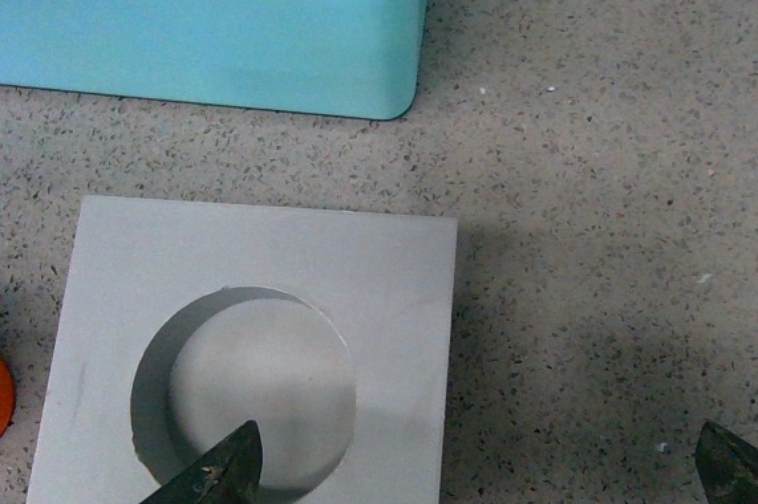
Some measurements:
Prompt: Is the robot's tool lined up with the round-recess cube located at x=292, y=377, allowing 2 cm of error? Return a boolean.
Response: false

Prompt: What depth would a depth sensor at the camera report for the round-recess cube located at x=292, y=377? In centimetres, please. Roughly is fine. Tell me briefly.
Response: Around 12 cm.

